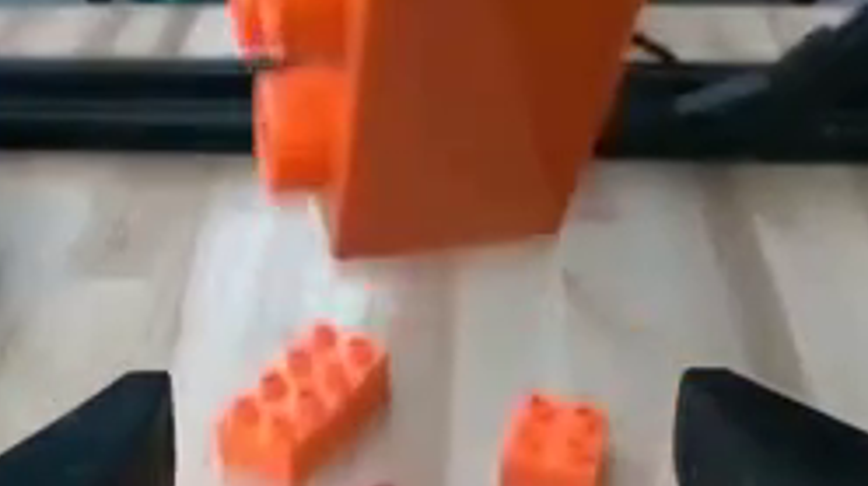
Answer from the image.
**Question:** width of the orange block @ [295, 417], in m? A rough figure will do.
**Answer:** Approx. 0.04 m

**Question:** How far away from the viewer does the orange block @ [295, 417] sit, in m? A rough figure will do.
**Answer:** Approx. 0.39 m

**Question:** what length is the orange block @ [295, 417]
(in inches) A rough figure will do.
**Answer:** Approx. 3 in

